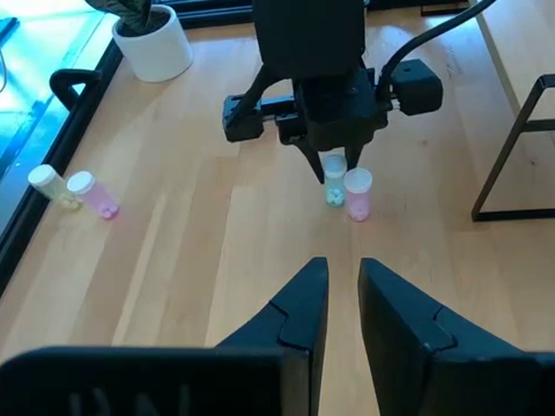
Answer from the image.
> Suppose the picture is shown in a mirror. Does the bottle at x=44, y=178 then appear on the right?
yes
> If I crop the image to keep only what lies left of the gripper, will the bottle at x=44, y=178 still be in the crop?
yes
